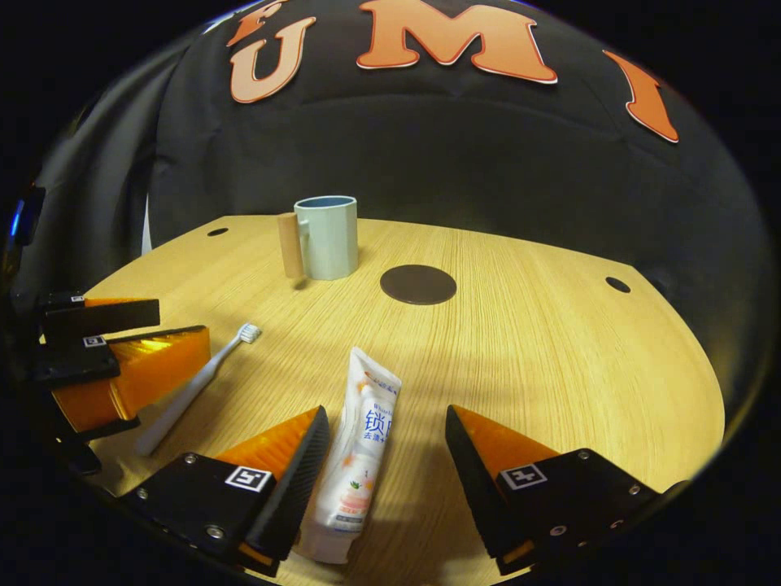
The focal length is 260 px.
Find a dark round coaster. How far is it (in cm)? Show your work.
Position in the image: (415, 283)
Edge pixels: (381, 284), (455, 284)
Span in the image = 455 - 381 = 74 px
True span ≈ 8.8 cm
Depth = focal length · true span / span in the image = 260 · 8.8 / 74 = 30.9 cm
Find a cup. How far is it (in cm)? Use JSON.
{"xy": [317, 226], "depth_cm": 27.0}
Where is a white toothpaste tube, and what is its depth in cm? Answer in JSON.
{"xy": [357, 454], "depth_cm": 11.6}
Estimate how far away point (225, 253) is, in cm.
38.7
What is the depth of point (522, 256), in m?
0.383
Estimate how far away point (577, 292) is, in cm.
29.2
